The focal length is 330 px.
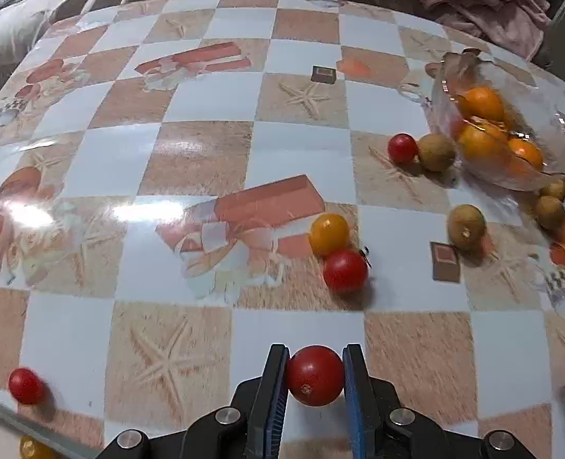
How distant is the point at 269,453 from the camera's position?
2.33 inches

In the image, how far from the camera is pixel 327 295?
161mm

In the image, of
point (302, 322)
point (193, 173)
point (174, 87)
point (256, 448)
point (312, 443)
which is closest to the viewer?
point (256, 448)

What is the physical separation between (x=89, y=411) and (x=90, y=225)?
106mm

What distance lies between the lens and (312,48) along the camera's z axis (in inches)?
10.54

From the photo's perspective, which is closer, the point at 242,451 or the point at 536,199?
the point at 242,451

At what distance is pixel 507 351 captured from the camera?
5.84 inches

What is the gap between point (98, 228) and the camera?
0.568 ft

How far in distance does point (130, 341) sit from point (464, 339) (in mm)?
179

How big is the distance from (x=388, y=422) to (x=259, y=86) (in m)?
0.236

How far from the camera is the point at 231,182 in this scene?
7.50 inches

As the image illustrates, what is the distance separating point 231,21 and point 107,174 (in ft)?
0.684

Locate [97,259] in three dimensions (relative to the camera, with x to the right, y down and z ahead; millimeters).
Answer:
(-107, 14, 164)

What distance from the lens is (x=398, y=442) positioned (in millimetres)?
60

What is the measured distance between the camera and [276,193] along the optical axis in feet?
0.619

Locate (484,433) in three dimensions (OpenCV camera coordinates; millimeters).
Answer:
(109, 109, 126)

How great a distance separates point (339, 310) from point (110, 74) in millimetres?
279

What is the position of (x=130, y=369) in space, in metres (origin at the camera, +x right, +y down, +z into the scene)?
(-0.078, 0.066, 0.138)

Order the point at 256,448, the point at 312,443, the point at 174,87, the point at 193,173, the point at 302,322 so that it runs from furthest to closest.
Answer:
the point at 174,87 > the point at 193,173 > the point at 302,322 > the point at 312,443 > the point at 256,448

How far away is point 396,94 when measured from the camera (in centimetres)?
24.4

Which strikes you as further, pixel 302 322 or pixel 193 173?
pixel 193 173

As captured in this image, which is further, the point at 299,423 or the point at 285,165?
the point at 285,165

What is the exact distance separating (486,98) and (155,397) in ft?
0.989
